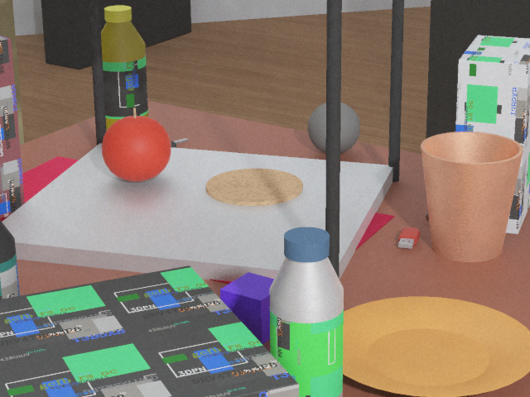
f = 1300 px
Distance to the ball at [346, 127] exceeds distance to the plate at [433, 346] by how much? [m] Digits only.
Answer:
0.40
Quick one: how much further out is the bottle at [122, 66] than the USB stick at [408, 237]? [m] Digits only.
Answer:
0.30
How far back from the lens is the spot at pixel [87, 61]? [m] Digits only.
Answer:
4.03
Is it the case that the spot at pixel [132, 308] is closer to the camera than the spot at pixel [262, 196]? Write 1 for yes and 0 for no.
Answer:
1
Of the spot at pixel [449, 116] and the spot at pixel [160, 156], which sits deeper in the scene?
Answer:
spot at pixel [449, 116]
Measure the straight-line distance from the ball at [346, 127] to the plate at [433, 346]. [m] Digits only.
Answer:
0.44
